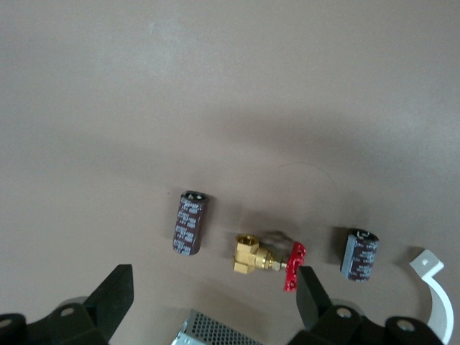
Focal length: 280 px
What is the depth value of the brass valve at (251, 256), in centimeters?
29.0 centimeters

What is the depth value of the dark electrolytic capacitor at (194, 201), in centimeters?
27.4 centimeters

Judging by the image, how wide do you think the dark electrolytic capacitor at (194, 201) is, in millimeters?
26 millimeters

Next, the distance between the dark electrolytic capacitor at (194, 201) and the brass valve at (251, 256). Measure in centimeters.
8.4 centimeters

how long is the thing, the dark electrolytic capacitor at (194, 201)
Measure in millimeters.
66 millimeters

